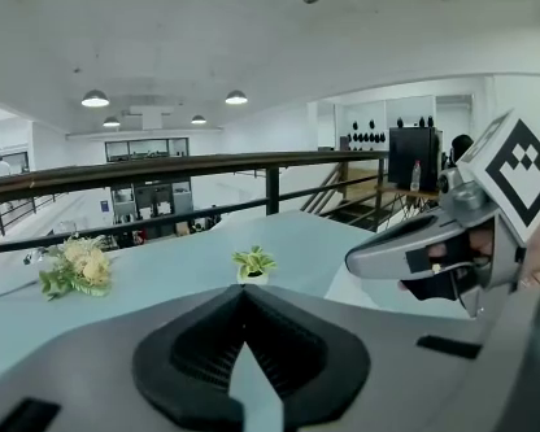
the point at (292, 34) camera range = 2859 mm
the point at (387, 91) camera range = 3638 mm
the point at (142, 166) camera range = 553 mm
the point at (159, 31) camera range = 2144 mm
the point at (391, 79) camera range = 2518 mm
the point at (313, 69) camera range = 3271 mm
